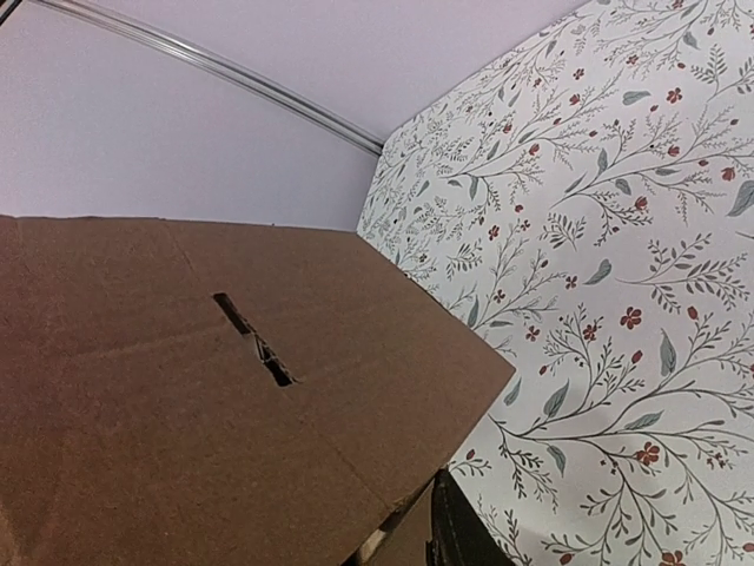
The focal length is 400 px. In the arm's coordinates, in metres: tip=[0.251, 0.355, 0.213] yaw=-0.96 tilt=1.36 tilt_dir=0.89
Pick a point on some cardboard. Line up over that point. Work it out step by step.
Cardboard: pixel (158, 447)
Where the gripper would land: (651, 503)
Offset right in the image ≈ 0.018 m (measured parallel to the ground, though from here the point appears left of the landing spot)
Offset up in the image ≈ -0.010 m (measured parallel to the ground, though from here the point appears above the landing spot)
Image right, in the arm's axes = (cos(yaw), sin(yaw)) = (cos(-0.96), sin(-0.96)) = (0.574, -0.819)
Image up, in the arm's axes = (-sin(yaw), cos(yaw)) = (0.819, 0.574)
Move = offset right × image right + offset up × image up = 0.018 × (0.574, -0.819) + (-0.010) × (0.819, 0.574) = (0.002, -0.020) m
Goal = tip + move = (0.251, 0.355) + (0.002, -0.020) = (0.253, 0.335) m
Length of the move = √(0.002² + (-0.020)²) = 0.02010 m
Lined up before the move (within 0.02 m)? 0.02010 ≥ 0.02, so no
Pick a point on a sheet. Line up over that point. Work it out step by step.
Sheet: pixel (567, 199)
Where the gripper would land: (651, 503)
Offset right in the image ≈ 0.037 m (measured parallel to the ground, though from here the point appears left of the landing spot)
Offset up in the image ≈ 0.262 m
Image right, in the arm's axes = (cos(yaw), sin(yaw)) = (cos(-0.96), sin(-0.96)) = (0.574, -0.819)
Image up, in the arm's axes = (-sin(yaw), cos(yaw)) = (0.819, 0.574)
Move = offset right × image right + offset up × image up = 0.037 × (0.574, -0.819) + 0.262 × (0.819, 0.574) = (0.236, 0.120) m
Goal = tip + move = (0.251, 0.355) + (0.236, 0.120) = (0.487, 0.475) m
Length of the move = √(0.236² + 0.120²) = 0.265 m
Lined up before the move (within 0.02 m)? 0.265 ≥ 0.02, so no
